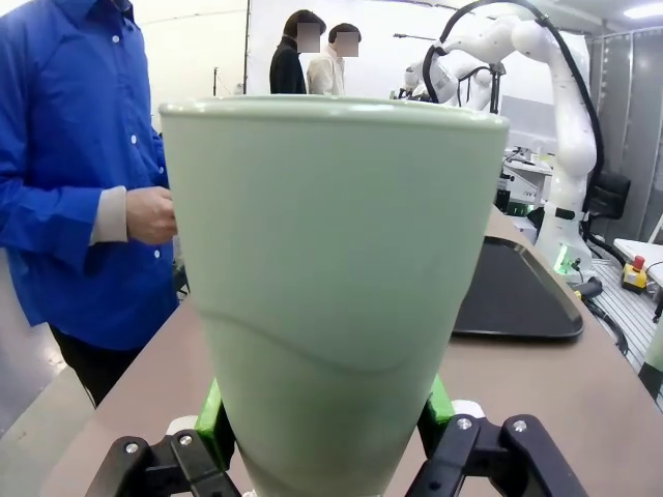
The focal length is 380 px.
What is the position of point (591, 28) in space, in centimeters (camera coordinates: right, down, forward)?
(289.1, -248.7, 279.0)

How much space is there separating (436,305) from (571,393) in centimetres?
37.1

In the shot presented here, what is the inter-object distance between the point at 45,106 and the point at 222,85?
4014 mm

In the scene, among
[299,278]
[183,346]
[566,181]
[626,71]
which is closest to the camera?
[299,278]

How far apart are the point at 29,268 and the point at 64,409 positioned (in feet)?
4.217

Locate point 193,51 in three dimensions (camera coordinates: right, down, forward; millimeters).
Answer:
(-1554, -2421, 3786)

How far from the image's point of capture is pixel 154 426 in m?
0.282

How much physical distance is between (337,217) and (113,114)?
0.585 metres

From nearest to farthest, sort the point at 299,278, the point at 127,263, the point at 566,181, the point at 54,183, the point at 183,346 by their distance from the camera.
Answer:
1. the point at 299,278
2. the point at 183,346
3. the point at 54,183
4. the point at 127,263
5. the point at 566,181

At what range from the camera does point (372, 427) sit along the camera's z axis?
9.0 centimetres

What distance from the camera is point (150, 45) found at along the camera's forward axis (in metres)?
3.773

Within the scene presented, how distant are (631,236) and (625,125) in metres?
1.048

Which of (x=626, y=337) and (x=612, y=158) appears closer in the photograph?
(x=626, y=337)

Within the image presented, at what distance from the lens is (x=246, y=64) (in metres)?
3.223

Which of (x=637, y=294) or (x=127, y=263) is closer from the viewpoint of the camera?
(x=127, y=263)

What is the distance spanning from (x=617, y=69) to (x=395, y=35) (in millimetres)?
2274

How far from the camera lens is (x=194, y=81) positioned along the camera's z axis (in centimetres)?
392.8

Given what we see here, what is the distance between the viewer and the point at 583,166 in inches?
29.62

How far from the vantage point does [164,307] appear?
2.203 feet

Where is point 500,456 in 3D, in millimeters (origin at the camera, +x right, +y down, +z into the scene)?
(48, 54, 85)

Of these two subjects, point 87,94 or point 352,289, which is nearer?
point 352,289

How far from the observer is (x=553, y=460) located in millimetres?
73

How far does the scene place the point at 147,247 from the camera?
1.989ft
